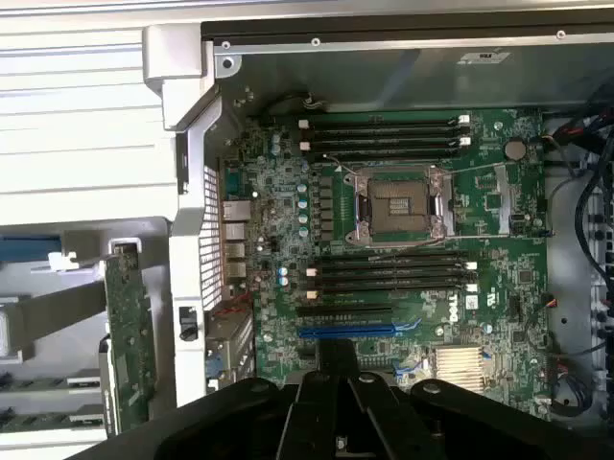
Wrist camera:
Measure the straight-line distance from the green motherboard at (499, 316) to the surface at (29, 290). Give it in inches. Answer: I get 18.3 in.
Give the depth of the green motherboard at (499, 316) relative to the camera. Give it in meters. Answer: It's 0.362 m away.
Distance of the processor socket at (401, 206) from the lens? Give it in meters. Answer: The processor socket at (401, 206) sits about 0.359 m away.
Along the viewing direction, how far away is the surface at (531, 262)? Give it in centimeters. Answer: Around 36.0 cm.
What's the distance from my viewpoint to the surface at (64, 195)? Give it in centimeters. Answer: Depth: 38.4 cm.
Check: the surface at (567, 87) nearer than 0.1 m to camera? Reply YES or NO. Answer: NO
